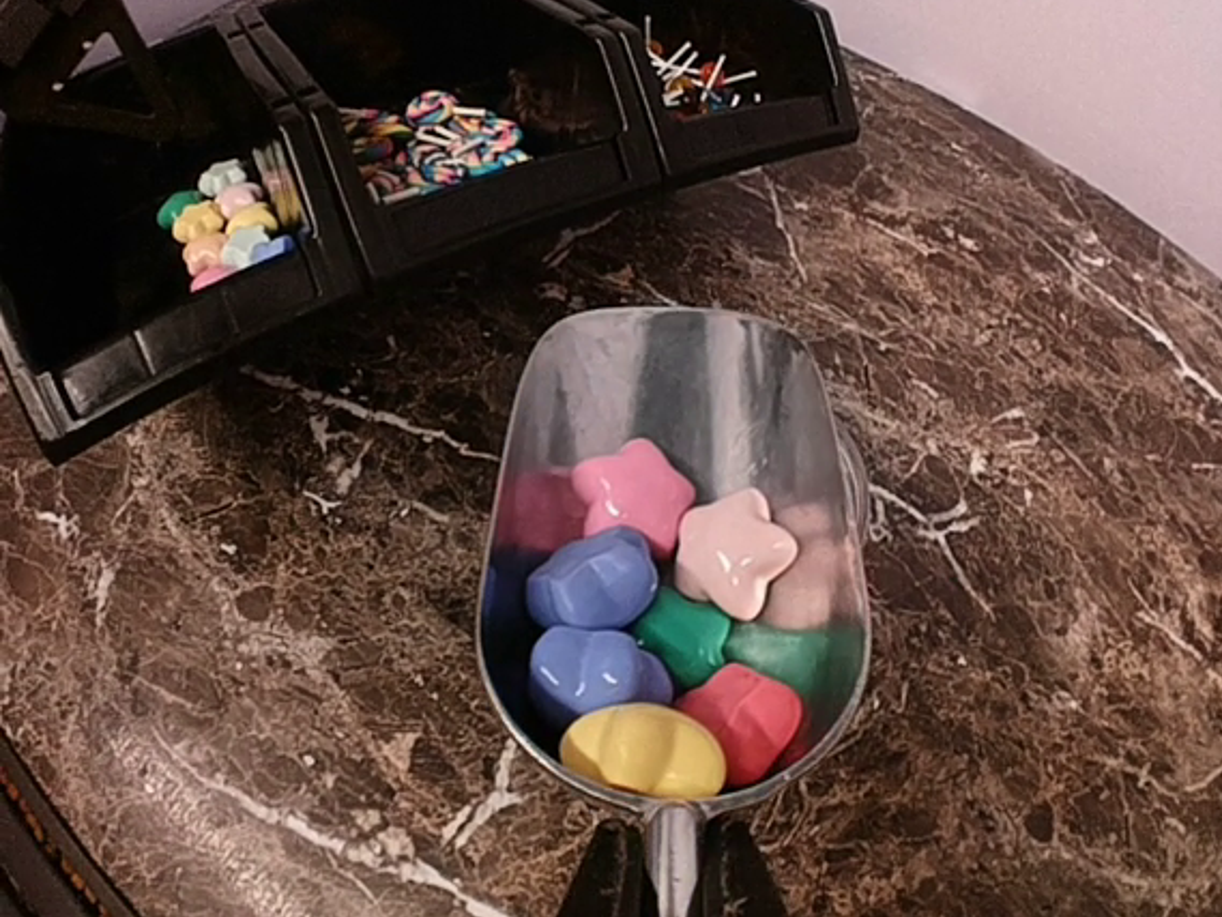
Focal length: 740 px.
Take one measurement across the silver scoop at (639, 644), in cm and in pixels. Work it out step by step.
Real size ≈ 6.0 cm
Endpoints: (480, 628), (867, 667)
Size in the image = √((867 − 480)² + (667 − 628)²) = 389 px
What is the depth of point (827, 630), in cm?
11.8
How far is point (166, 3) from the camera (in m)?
0.462
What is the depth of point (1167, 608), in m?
0.308
